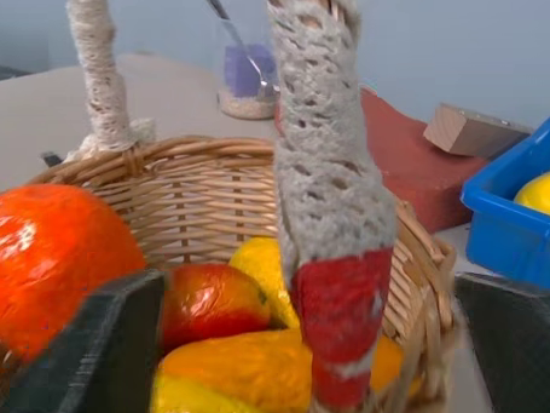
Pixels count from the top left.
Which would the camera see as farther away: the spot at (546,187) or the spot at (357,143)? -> spot at (546,187)
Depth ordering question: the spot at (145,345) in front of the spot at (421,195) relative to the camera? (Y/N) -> Y
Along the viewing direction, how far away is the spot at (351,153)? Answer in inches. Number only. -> 3.0
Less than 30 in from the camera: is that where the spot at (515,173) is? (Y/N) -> Y
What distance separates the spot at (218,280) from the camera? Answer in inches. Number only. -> 8.3
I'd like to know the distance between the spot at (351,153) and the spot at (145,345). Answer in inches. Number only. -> 1.9
